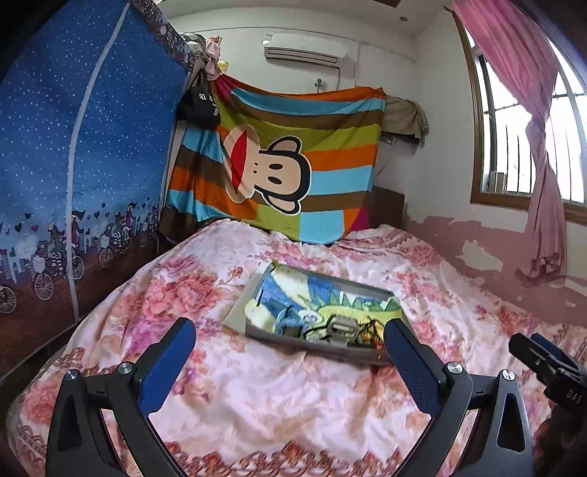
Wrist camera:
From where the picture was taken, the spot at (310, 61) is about 64.1in away.
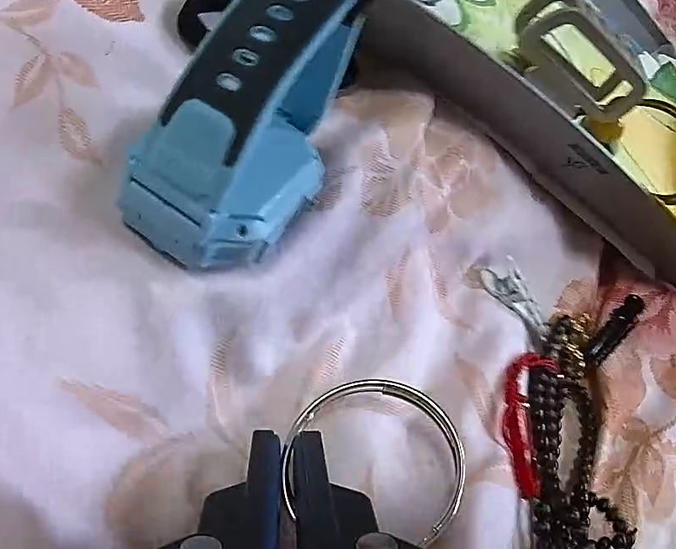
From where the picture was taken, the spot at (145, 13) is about 5.3in away.
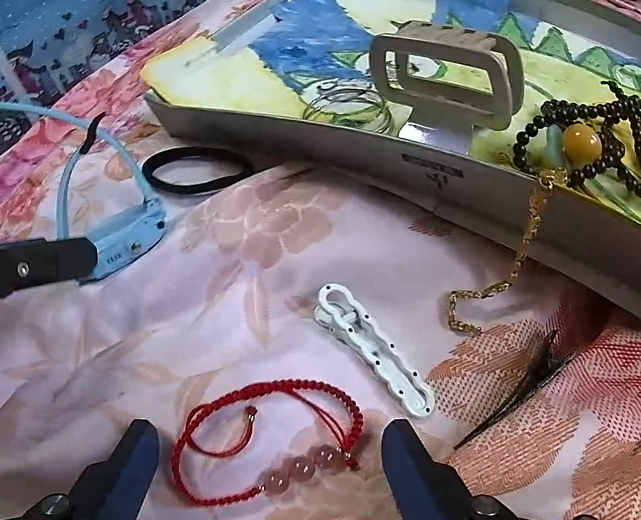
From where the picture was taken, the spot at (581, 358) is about 4.4in away.
